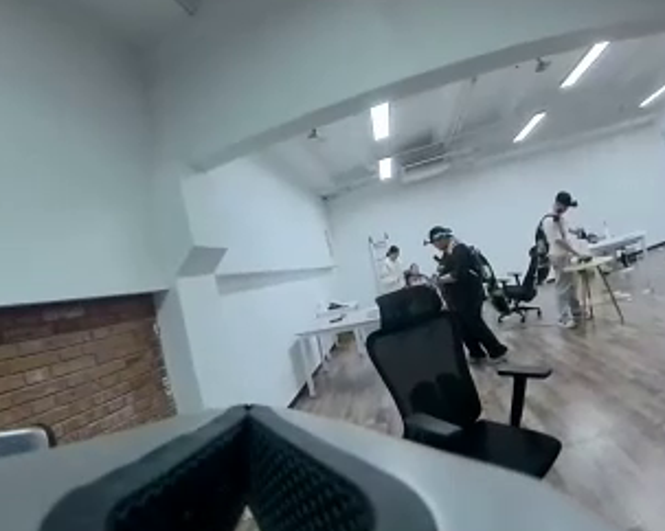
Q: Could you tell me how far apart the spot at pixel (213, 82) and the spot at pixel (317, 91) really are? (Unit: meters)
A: 0.67
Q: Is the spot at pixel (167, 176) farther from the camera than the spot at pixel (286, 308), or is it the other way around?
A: spot at pixel (286, 308)
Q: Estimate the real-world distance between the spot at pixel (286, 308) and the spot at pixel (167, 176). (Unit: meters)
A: 2.60
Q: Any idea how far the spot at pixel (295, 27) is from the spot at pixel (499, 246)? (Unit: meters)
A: 5.90
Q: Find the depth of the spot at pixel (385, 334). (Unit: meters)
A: 1.59
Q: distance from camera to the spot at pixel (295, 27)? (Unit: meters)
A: 1.68
